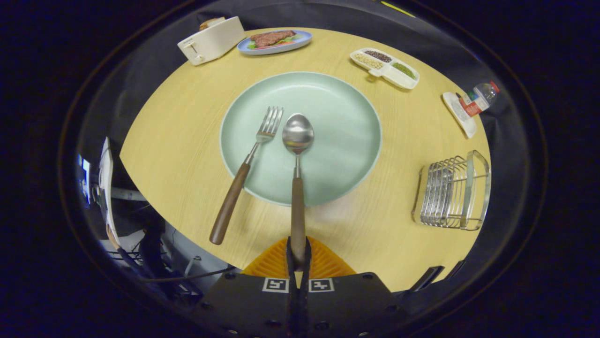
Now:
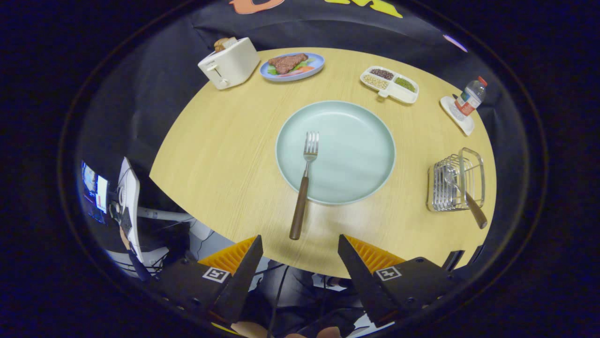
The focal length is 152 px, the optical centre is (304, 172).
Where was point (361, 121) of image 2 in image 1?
[341, 98]
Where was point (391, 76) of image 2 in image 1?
[388, 59]
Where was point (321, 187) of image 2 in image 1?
[274, 178]
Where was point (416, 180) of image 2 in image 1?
[404, 180]
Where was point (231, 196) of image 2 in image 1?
[179, 181]
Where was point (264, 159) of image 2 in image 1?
[214, 138]
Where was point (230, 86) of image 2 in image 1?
[205, 61]
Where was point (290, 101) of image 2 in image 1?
[260, 73]
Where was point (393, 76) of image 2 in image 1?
[390, 60]
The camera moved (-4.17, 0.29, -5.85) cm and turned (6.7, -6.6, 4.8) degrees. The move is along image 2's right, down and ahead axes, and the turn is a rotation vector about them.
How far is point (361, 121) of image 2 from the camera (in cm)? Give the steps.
Match in image 1: (341, 98)
Lens distortion: too large to triangulate
Depth by eye ≈ 26.4 cm
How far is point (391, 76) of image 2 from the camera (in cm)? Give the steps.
Match in image 1: (388, 59)
Lens distortion: too large to triangulate
Depth by eye ≈ 29.9 cm
